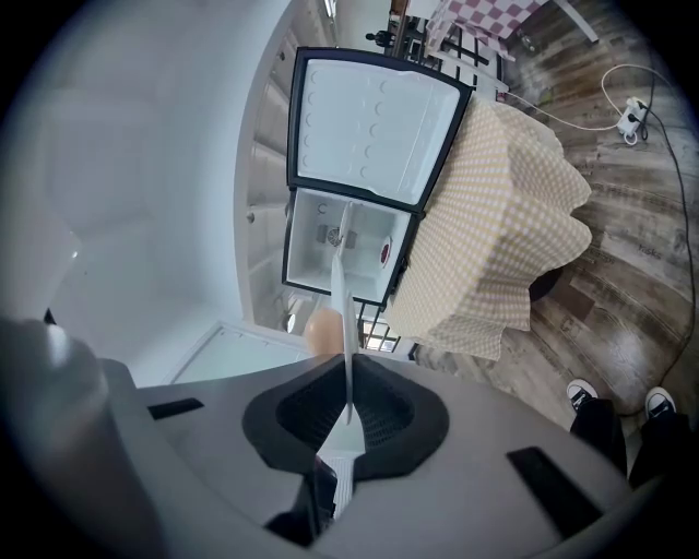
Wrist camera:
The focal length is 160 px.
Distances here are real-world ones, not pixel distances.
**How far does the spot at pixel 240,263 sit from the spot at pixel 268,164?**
3.17 m

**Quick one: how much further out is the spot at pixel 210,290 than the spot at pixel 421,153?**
1.42 m

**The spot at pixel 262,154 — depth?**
2.98 m

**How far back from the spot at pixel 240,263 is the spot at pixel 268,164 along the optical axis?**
1.67 m

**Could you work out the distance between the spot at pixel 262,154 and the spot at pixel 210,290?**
3.20 m

